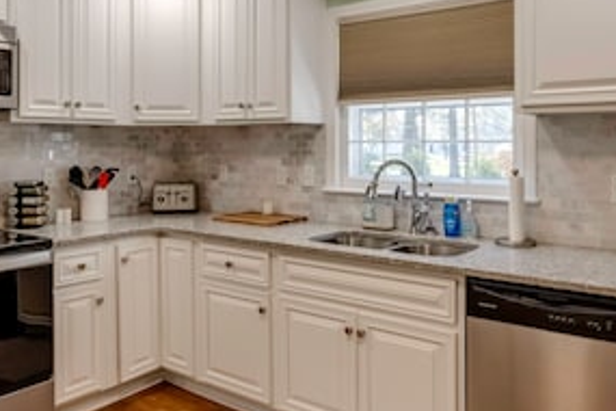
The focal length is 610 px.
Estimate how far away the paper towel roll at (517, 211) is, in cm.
254.5
